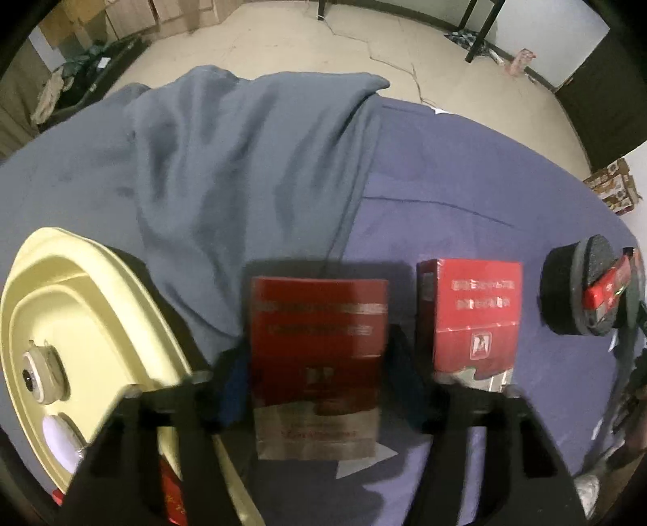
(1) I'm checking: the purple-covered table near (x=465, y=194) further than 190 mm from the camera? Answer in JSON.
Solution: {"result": false}
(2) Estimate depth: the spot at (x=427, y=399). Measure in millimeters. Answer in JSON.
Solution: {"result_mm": 65}
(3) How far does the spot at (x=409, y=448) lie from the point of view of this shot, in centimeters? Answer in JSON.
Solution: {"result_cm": 11.0}
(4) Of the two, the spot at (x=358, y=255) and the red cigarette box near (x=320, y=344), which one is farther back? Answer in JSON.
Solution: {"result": "spot at (x=358, y=255)"}
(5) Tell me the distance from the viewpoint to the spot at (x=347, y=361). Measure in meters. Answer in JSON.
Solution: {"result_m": 0.091}
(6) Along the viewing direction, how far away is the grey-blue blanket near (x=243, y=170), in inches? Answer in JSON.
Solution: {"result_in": 4.5}
